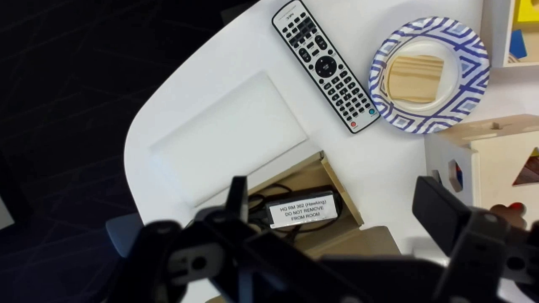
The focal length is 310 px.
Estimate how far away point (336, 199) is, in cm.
46.9
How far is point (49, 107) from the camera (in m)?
1.333
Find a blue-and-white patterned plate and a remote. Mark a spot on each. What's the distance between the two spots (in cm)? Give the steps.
Blue-and-white patterned plate: at (435, 36), depth ≈ 41.4 cm
Remote: at (296, 25), depth ≈ 42.9 cm
Offset across the image ≈ 18.5 cm
Depth offset = 42.9 - 41.4 = 1.5 cm
Distance = √(offset across the image² + depth offset²) = √(18.5² + 1.5²) = 18.6 cm
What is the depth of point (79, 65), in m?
1.264
